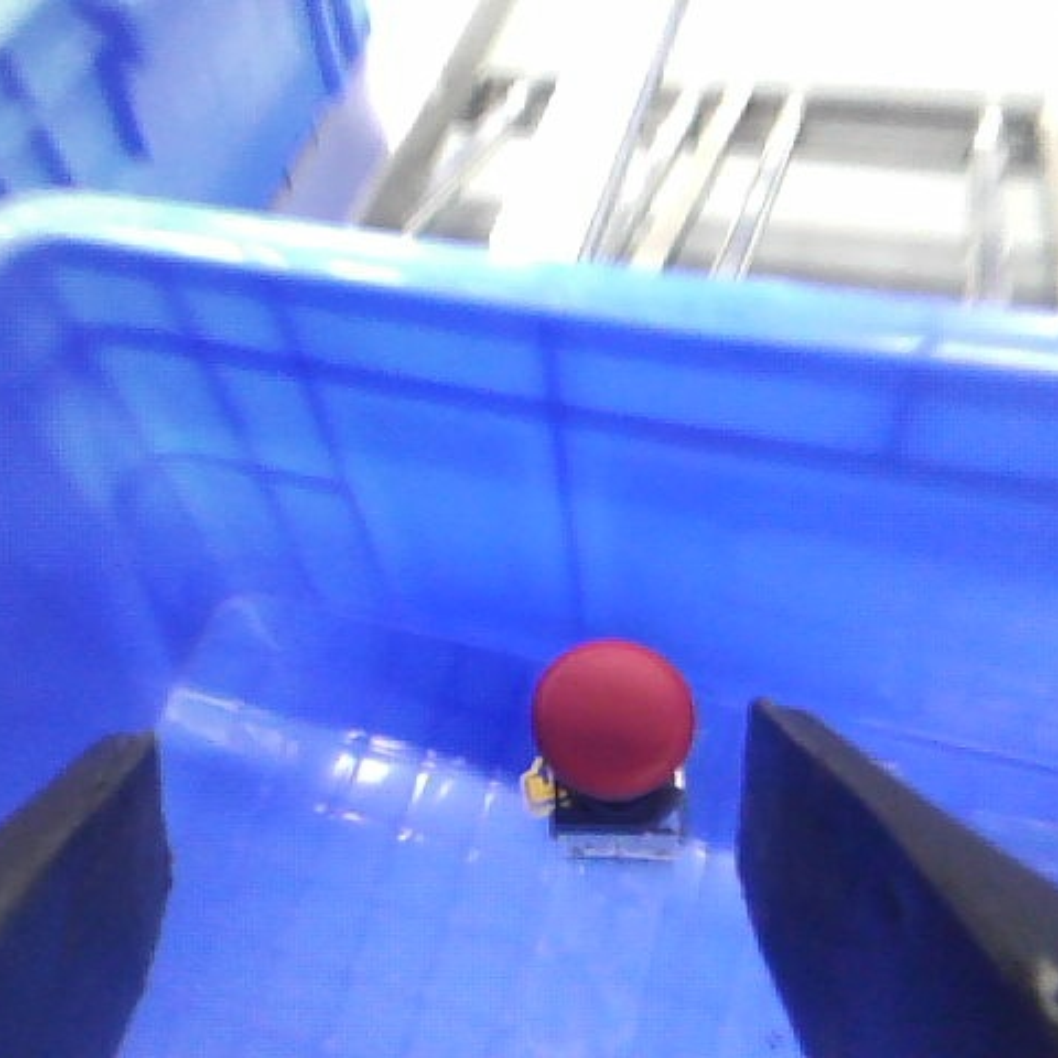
For this photo, is the red button or the blue supply crate at <267, 490> closer to the camera? Tell me briefly.
=> The red button, it seems.
What width must the gripper clear to close on the red button? (in centimeters) Tell me briefly.
=> About 3.6 centimetres across.
